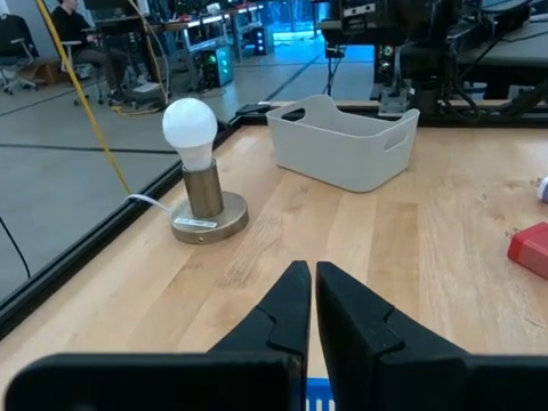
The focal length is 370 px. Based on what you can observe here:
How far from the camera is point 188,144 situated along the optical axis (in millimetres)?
396

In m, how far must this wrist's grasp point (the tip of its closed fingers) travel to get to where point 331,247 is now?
0.303

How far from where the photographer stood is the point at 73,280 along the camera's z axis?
1.310 feet

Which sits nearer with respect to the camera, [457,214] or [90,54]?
[457,214]

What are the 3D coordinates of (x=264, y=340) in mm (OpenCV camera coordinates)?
(-2, 23, 61)

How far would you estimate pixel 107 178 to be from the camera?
2.626m

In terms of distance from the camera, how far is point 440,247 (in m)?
0.387

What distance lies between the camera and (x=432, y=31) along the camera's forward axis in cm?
61.0

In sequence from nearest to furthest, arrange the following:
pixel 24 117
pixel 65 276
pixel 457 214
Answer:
1. pixel 65 276
2. pixel 457 214
3. pixel 24 117

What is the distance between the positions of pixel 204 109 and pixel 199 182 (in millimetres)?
83

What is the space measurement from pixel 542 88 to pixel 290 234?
546 mm

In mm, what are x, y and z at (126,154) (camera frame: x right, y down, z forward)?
(-1203, -413, 3011)

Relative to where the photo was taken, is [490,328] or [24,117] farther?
[24,117]

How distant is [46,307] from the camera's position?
1.203 feet

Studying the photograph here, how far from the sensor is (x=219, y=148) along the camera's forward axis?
0.700m

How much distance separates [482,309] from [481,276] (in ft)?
0.141

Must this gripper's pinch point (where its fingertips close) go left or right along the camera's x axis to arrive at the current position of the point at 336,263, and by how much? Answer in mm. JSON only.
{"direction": "right", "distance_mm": 54}

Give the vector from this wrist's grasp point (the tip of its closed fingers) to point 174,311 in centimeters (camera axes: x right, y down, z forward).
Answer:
(-10.5, 7.9, 23.7)

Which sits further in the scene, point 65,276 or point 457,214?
point 457,214

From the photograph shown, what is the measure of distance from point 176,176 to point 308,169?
20.7cm

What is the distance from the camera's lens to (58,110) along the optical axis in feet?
14.909

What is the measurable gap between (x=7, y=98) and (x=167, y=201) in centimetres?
572.7

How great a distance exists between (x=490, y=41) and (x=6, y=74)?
20.368 feet

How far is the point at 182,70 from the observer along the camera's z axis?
4.330 meters

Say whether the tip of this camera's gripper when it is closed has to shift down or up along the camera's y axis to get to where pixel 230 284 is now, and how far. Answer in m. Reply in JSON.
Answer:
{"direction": "down", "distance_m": 0.059}

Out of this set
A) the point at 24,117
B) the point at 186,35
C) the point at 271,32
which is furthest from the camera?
the point at 271,32

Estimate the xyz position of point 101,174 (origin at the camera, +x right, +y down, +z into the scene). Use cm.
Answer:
(-126.4, -22.9, 269.9)
